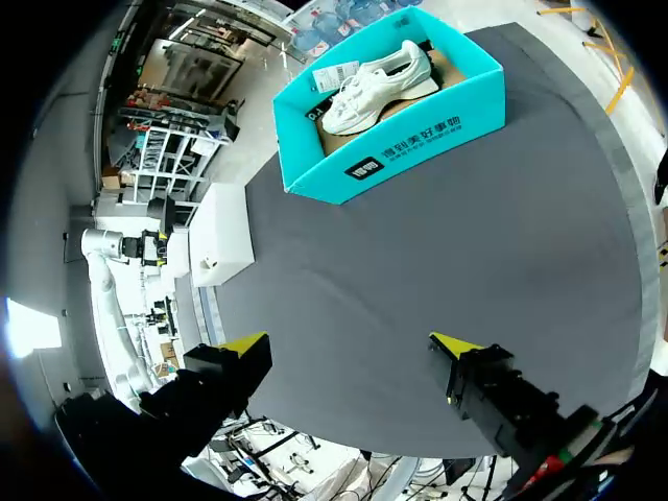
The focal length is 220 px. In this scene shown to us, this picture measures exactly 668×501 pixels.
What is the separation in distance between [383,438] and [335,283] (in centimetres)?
44.4

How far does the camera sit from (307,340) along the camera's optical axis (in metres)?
0.565

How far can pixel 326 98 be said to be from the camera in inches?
17.84

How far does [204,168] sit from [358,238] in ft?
14.276

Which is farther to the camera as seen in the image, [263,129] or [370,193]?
[263,129]

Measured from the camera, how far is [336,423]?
51.8cm

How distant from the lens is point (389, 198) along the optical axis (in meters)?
0.418

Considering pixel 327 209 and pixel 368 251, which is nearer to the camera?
pixel 368 251

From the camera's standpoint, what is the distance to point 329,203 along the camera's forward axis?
46.1cm

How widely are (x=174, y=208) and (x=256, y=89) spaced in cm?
228.8

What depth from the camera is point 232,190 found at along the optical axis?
0.704 meters

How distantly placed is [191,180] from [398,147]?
4836 mm

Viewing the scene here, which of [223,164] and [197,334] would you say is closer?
[197,334]

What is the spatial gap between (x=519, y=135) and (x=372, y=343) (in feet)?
1.692

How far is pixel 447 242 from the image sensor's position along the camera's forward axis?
35.6 cm

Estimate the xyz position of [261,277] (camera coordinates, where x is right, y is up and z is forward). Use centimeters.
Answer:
(-29.2, -6.7, 68.4)

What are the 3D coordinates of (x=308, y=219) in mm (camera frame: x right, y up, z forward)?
(-105, 95, 549)

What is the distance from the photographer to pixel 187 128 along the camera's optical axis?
7.109 feet

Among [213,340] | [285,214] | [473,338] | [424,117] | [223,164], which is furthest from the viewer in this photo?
[223,164]

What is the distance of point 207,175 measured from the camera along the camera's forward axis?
3.217 m

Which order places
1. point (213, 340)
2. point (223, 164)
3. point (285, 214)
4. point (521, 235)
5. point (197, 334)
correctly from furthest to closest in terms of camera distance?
point (223, 164) > point (197, 334) > point (213, 340) > point (285, 214) > point (521, 235)

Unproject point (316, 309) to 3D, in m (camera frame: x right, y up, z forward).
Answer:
(-0.083, -0.132, 0.539)

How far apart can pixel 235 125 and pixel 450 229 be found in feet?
11.596
